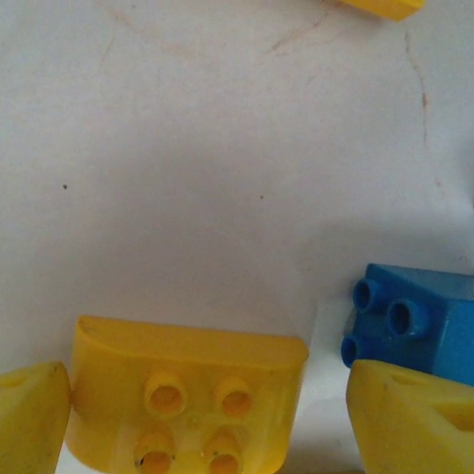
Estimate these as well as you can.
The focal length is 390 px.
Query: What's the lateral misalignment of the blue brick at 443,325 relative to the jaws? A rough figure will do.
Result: Right by 5cm
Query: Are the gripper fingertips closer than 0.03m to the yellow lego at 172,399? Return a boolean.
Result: True
